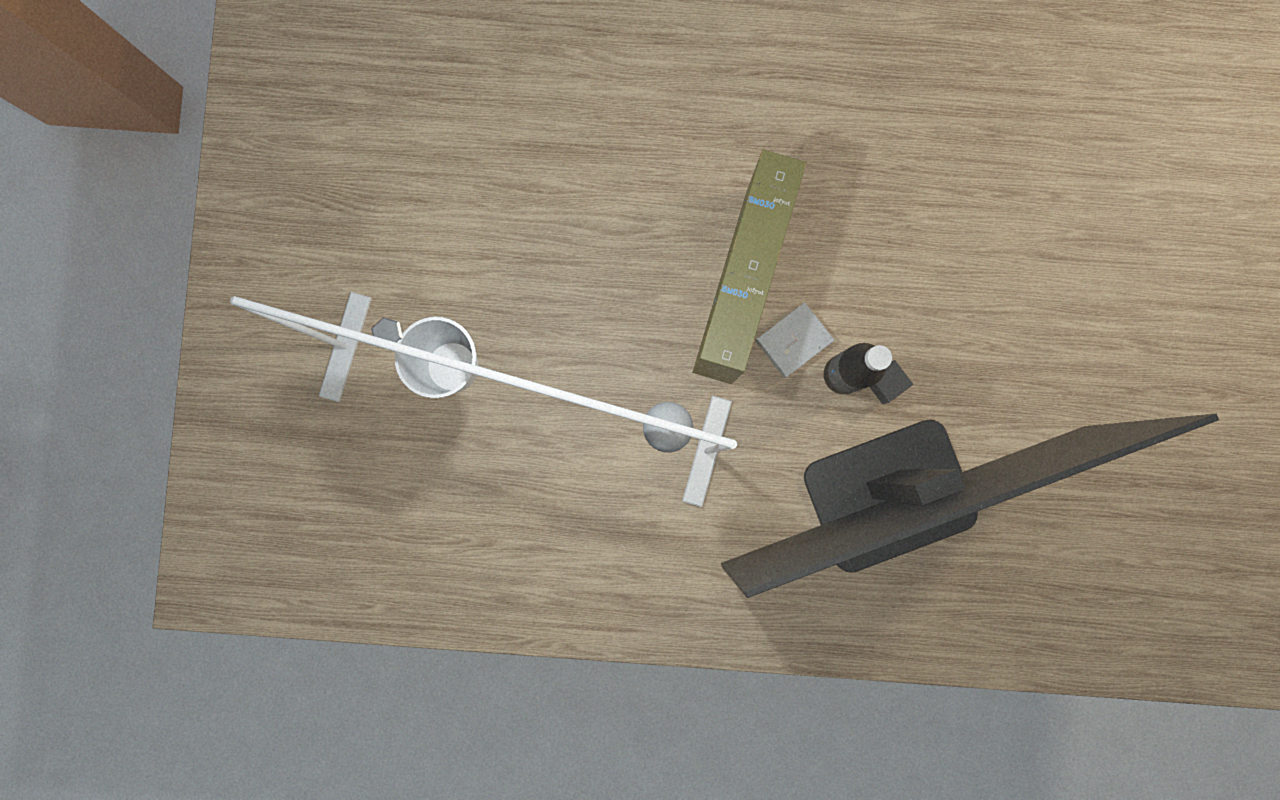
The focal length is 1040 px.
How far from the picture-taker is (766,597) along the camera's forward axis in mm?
1505

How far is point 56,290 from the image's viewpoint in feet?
7.54

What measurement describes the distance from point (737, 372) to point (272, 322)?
69.6cm

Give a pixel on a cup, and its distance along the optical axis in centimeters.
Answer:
(439, 343), 122.2 centimeters

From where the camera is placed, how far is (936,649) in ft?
4.92

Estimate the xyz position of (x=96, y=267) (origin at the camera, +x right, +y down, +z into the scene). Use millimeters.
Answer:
(-1204, -294, 2302)

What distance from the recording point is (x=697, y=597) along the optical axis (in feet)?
4.94

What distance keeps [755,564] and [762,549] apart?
12.8 centimetres

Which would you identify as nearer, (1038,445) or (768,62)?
(1038,445)

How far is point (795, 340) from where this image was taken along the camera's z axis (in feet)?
4.93

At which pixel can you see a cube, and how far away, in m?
(891,383), 1.481 m

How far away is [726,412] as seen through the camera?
151.1cm

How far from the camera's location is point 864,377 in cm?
135.9

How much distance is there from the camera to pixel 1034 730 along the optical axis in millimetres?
2234

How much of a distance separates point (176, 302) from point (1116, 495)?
192.1cm

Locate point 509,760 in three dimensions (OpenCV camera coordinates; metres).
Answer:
(-0.280, 0.774, 2.230)

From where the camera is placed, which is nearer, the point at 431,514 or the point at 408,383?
the point at 408,383

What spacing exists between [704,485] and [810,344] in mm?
255

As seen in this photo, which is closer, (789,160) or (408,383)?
(408,383)
